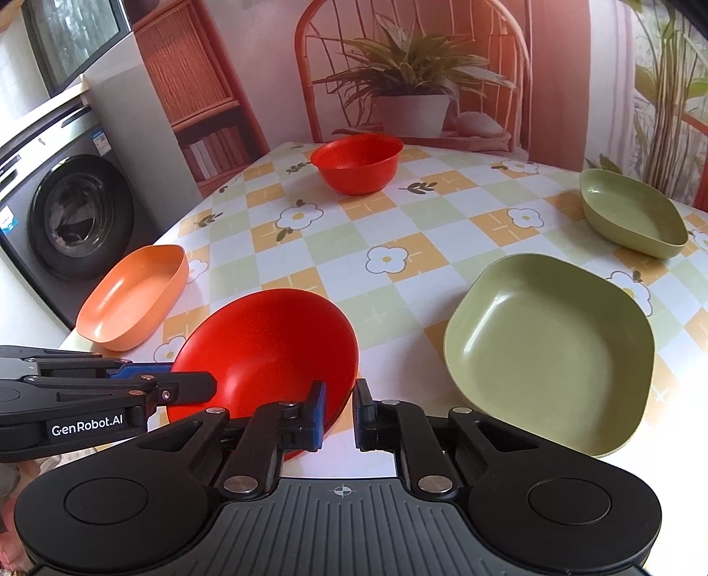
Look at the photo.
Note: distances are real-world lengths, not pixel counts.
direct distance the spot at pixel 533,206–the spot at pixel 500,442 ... 34 cm
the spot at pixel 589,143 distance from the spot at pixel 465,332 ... 52 cm
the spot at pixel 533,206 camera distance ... 32 cm
